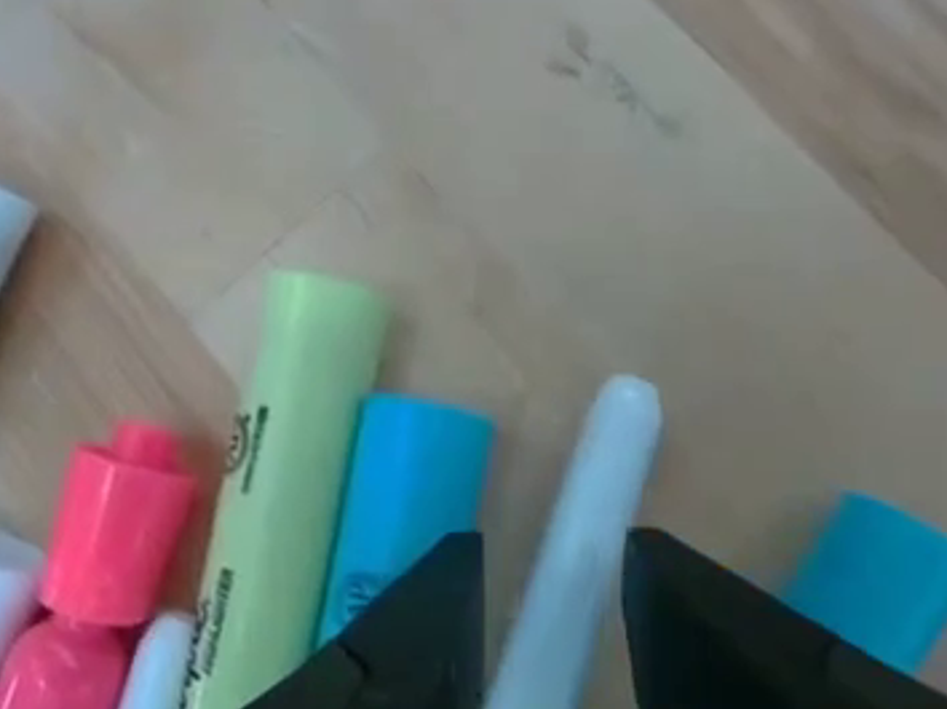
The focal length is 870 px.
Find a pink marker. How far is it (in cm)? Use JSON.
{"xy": [129, 496], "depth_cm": 12.3}
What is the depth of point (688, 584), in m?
0.088
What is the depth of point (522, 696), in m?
0.118
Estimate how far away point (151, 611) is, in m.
0.128
